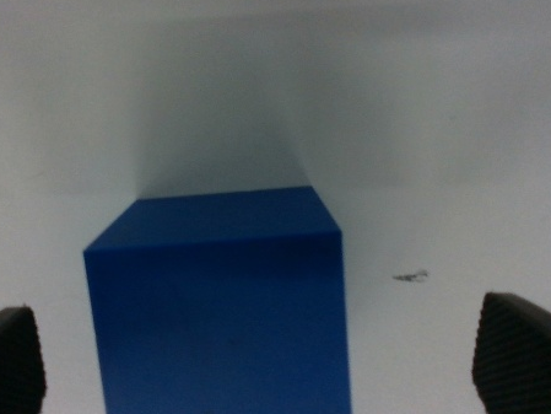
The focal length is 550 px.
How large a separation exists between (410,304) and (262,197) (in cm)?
5.7

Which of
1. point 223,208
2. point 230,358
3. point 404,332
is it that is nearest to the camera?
point 230,358

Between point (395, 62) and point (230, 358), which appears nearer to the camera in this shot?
point (230, 358)

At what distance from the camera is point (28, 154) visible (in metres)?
0.151

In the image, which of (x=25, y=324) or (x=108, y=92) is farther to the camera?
(x=108, y=92)

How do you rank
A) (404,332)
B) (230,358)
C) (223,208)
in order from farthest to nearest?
(404,332), (223,208), (230,358)

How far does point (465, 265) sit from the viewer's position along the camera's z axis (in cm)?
16.7

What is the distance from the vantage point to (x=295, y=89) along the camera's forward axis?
15.2 cm

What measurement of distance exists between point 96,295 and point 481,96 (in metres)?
0.114

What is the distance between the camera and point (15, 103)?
148 millimetres

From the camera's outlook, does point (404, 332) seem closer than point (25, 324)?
No

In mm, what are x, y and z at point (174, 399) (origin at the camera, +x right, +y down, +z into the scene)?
(-21, 40, 115)

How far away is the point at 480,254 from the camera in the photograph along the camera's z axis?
0.547 ft

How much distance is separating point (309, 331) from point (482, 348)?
0.039m

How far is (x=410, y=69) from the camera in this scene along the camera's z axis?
0.154 meters

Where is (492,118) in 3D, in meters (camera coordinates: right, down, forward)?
(0.060, -0.024, 0.159)

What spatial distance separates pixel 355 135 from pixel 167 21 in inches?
2.35

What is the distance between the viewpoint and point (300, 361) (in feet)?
0.381

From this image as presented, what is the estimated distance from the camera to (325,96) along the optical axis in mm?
154

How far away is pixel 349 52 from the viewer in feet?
0.498

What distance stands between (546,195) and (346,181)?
0.188 feet

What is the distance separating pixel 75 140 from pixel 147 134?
20 millimetres

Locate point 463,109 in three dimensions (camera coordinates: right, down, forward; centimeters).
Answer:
(5.1, -2.7, 15.7)
